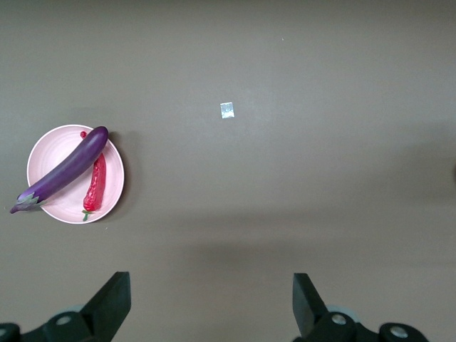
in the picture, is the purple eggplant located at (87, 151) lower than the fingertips No.
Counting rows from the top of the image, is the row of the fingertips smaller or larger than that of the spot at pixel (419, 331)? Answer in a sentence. The row number is smaller for the fingertips.
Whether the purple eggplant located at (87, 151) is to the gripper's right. No
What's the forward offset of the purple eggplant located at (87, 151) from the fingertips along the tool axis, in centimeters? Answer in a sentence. Looking down the gripper's axis, the fingertips are behind the purple eggplant located at (87, 151) by 35.0 cm.
